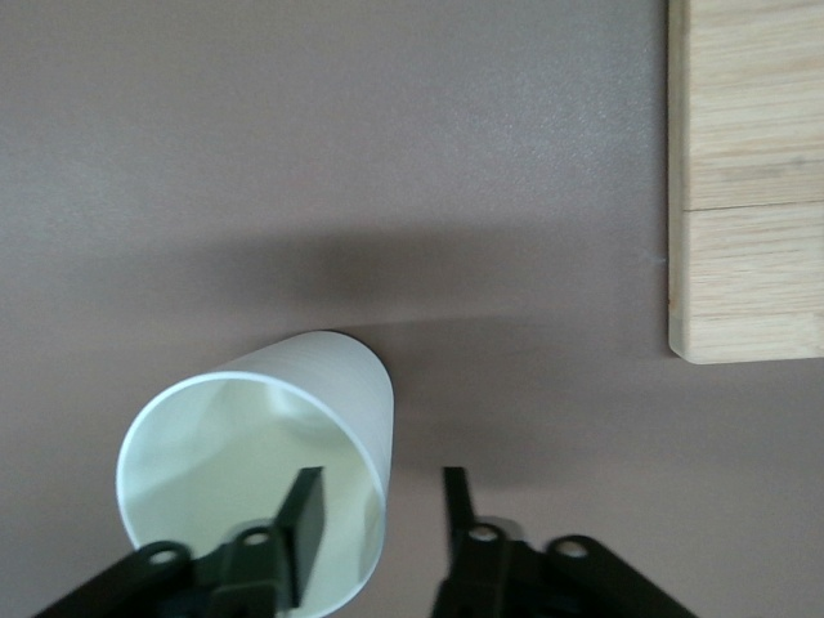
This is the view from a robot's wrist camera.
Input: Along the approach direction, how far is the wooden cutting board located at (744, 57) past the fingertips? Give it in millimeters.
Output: 8 millimeters
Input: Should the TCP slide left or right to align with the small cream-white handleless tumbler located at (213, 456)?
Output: left
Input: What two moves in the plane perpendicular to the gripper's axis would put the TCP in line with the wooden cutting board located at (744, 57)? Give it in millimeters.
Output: right by 116 millimeters and up by 140 millimeters
